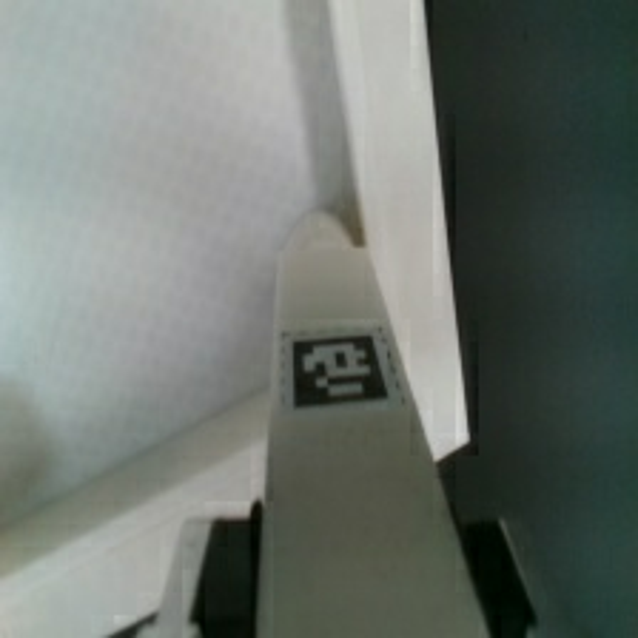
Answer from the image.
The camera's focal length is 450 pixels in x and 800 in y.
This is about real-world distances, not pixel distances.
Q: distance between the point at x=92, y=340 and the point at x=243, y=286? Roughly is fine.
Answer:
6 centimeters
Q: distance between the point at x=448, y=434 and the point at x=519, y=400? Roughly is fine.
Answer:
5 centimeters
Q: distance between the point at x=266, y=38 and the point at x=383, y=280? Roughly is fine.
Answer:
7 centimeters
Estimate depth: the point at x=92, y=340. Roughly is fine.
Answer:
18 centimeters
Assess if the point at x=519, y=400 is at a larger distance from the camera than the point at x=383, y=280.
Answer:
yes
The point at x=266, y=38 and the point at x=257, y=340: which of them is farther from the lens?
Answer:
the point at x=257, y=340
